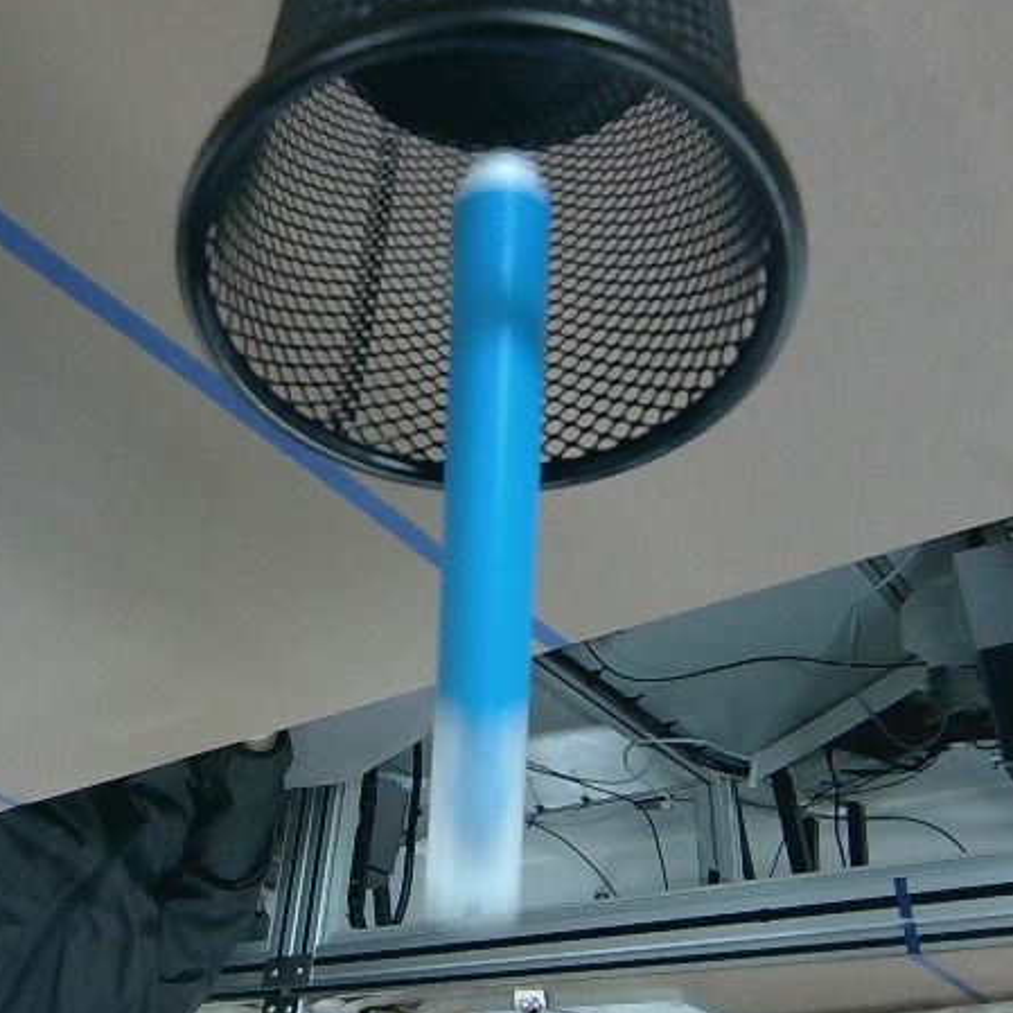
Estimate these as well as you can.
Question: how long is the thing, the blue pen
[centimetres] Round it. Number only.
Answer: 10

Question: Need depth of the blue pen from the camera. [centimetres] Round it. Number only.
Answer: 14

